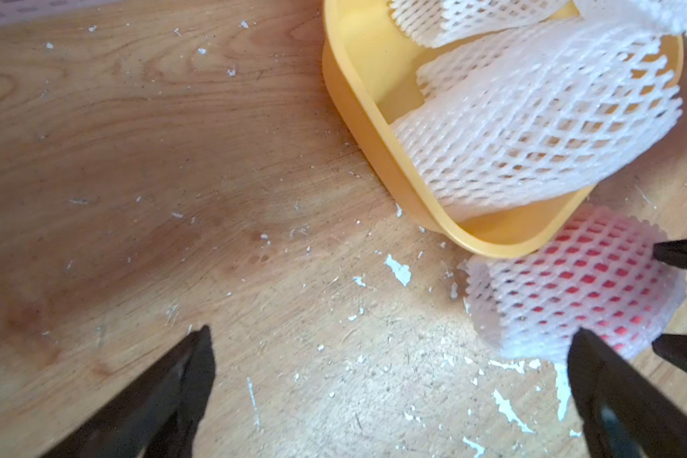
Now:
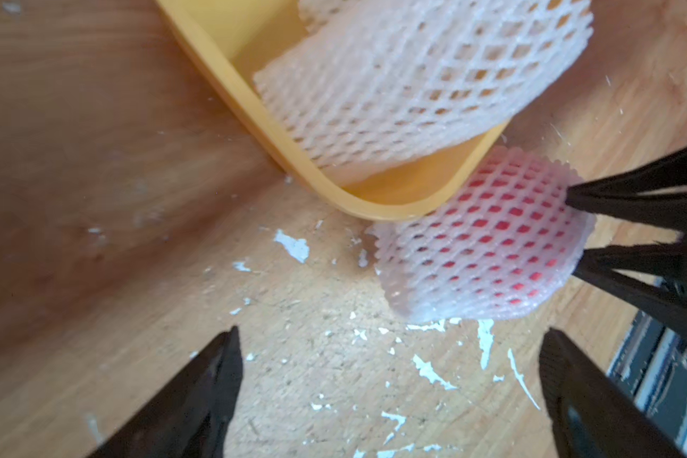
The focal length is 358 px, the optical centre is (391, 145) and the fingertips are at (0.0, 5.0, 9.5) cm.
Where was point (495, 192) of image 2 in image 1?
[581, 248]
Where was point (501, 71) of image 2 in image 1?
[597, 141]
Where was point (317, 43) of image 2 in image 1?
[438, 107]
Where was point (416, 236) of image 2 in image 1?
[508, 281]
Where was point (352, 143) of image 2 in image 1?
[460, 189]
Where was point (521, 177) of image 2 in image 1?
[606, 235]
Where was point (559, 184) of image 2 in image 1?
[644, 242]
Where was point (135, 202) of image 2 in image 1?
[292, 219]
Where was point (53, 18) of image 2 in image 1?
[254, 80]
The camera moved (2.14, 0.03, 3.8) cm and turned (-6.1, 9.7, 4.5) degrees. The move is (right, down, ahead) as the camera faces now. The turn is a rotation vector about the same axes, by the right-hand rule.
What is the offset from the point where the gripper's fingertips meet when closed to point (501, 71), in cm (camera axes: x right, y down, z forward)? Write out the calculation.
Match in image 1: (597, 141)
Lens distortion: small, but non-square pixels can throw off triangulation
Depth by eye ≈ 13.2 cm
Right of the camera = (x − centre x) × depth / focal length = (501 − 391) × 13.2 / 358 = 4.1 cm
Down from the camera = (y − centre y) × depth / focal length = (71 − 145) × 13.2 / 358 = -2.7 cm
From the fingertips = (right, down, depth) − fingertips = (4.1, -2.7, 13.2) − (0.0, 5.0, 9.5) = (4.1, -7.7, 3.7) cm
If I closed now, would that point be between the fingertips? no
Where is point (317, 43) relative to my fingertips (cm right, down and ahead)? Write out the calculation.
Match in image 1: (438, 107)
Lens distortion: small
Corrected for the turn = (438, 107) rotated by (6.1, -9.7, -4.5) degrees = (373, 67)
Parallax in x = 373 − 317 = 56 px
Pixels from centre = 373 − 391 = -18 px
Depth = (focal length × move right − pixels from centre × move ahead) / parallax = (358 × 2.14 − (-18) × 3.8) / 56 = (766.12 − (-68.4)) / 56 = 834.52 / 56 = 14.9 cm
Right of the camera ≈ -3.1 cm
Down from the camera ≈ -4.0 cm
From the fingertips = (right, down, depth) − fingertips = (-3.1, -4.0, 14.9) − (0.0, 5.0, 9.5) = (-3.1, -9.0, 5.4) cm
If I closed now, would that point be between the fingertips? no
